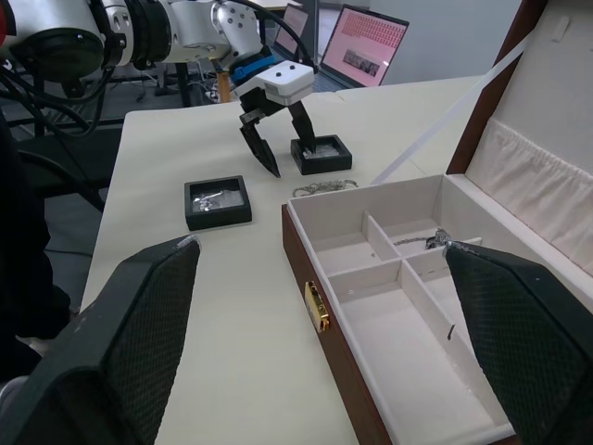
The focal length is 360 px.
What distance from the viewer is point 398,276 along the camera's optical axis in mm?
306

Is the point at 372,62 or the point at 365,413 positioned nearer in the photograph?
the point at 365,413

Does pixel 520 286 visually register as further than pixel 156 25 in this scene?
No

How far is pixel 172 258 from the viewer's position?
3.15 inches

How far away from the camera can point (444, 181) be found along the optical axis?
35.4 centimetres

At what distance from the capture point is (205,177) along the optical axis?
0.47m

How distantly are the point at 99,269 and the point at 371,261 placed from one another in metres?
0.26

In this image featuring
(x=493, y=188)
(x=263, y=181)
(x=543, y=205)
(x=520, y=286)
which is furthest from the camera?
(x=263, y=181)

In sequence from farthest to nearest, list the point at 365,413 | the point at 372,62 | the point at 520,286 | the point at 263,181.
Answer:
the point at 372,62
the point at 263,181
the point at 365,413
the point at 520,286

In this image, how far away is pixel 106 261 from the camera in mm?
351

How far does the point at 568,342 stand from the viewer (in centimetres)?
6.0

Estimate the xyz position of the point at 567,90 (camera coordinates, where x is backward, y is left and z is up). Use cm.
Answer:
(-26.7, -20.5, 9.9)

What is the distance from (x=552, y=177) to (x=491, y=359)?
256 mm

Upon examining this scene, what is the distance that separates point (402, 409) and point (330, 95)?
0.62m

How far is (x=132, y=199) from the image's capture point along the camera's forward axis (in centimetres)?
43.6

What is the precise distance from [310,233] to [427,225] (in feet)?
0.40

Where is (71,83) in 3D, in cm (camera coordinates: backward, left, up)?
(-32.8, 20.4, 12.6)

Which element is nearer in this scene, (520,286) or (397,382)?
(520,286)

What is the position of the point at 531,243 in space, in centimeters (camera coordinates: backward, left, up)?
(-27.9, -18.5, -1.7)

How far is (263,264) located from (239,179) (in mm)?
131

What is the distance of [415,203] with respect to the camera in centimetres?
36.0

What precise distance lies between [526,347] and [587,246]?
24.4 cm

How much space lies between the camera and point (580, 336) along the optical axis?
0.06m
